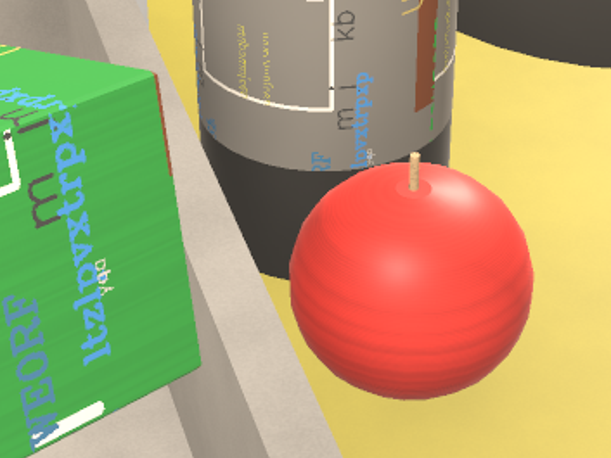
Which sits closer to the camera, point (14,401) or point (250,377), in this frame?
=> point (14,401)
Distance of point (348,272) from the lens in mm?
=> 431 millimetres
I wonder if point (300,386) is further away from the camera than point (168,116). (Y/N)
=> N
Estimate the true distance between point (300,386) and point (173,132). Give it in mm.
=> 104 millimetres
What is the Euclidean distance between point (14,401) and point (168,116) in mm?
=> 167 millimetres
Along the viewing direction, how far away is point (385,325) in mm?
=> 428 millimetres
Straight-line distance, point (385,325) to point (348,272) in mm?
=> 16 millimetres
